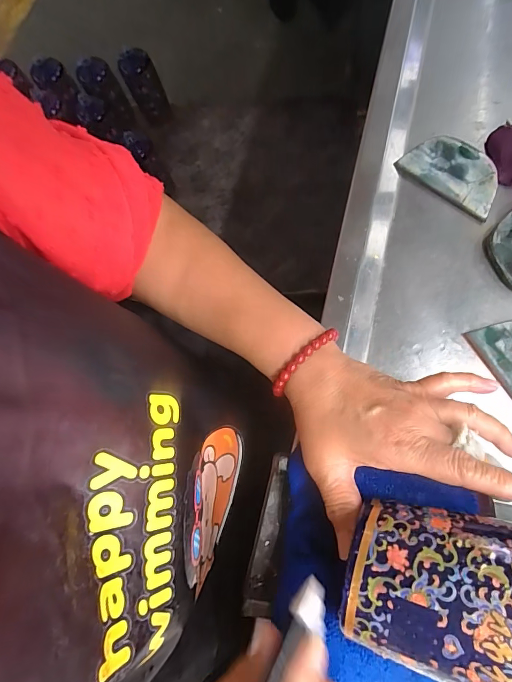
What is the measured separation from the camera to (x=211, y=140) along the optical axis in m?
1.074

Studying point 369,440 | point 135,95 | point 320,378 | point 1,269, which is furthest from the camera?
point 135,95

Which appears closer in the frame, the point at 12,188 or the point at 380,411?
the point at 12,188

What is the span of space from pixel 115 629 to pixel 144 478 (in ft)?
0.213

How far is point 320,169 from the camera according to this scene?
1.061 metres

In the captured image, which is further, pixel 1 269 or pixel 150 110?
pixel 150 110

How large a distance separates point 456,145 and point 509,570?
14.00 inches

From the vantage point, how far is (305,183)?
106.2cm

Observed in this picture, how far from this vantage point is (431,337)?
31.1 cm

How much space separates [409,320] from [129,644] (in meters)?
0.283

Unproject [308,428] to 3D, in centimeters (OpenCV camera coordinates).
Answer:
(3.6, 5.6, 23.8)

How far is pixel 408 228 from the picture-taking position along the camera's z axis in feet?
1.131

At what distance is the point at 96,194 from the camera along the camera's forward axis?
243 mm

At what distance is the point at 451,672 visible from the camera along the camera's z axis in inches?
6.21

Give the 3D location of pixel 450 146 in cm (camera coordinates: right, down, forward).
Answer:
(18.8, -18.4, 34.9)

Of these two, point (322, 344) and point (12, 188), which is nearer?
point (12, 188)

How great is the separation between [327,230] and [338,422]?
89.3 centimetres

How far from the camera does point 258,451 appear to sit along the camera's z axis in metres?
0.388

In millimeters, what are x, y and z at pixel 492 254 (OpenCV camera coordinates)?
(215, -77, 319)

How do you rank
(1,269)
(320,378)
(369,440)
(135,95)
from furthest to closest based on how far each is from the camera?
1. (135,95)
2. (320,378)
3. (369,440)
4. (1,269)

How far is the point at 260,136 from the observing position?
108.8 centimetres

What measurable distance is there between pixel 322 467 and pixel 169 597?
0.106m

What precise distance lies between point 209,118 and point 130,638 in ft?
3.981
